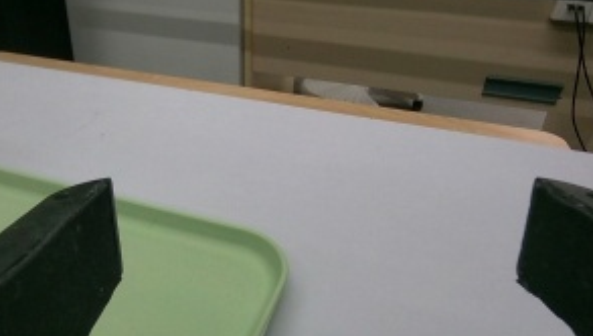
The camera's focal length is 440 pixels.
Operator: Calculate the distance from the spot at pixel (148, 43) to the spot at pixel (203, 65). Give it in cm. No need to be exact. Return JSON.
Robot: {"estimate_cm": 22}
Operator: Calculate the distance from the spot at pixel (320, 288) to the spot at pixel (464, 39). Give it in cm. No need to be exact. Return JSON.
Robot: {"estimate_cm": 121}
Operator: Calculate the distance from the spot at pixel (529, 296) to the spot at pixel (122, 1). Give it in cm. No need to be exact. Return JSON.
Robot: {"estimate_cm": 162}
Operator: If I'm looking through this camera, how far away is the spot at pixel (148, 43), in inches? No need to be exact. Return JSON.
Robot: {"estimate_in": 61}
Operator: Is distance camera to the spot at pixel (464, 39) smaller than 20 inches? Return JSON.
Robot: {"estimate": false}
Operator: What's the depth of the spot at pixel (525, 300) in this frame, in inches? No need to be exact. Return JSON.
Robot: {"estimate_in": 9}
